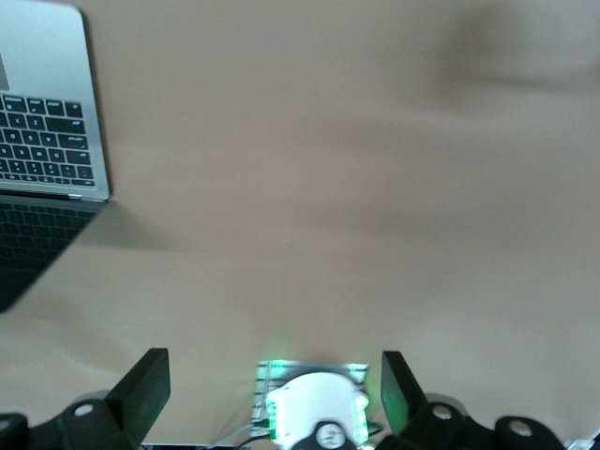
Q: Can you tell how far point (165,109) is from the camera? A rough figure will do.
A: It's roughly 412 millimetres from the lens.
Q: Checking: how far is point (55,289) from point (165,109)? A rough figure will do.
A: roughly 327 millimetres
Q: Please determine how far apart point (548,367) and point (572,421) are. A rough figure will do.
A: Close to 213 millimetres.
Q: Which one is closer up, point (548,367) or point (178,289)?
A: Going with point (178,289).
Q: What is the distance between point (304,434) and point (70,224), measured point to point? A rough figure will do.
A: The distance is about 452 millimetres.
